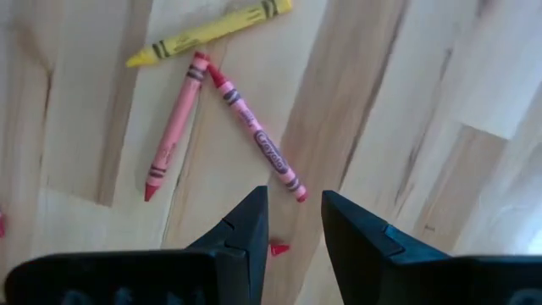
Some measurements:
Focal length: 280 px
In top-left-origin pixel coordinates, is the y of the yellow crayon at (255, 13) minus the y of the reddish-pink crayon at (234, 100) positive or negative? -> negative
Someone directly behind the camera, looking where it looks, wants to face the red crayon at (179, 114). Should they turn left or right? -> left
